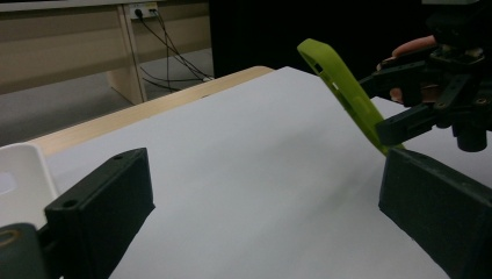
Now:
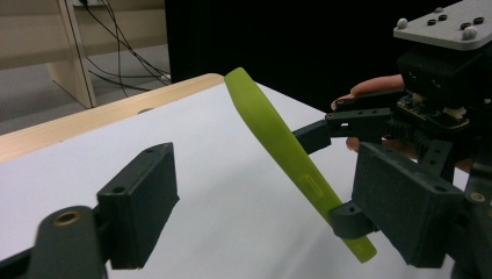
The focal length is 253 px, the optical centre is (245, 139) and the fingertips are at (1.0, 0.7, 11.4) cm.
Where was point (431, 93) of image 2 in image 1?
[452, 41]
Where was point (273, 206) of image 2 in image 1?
[326, 158]
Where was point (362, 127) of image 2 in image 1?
[403, 78]
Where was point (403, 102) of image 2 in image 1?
[434, 53]
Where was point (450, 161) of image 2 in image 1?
[473, 88]
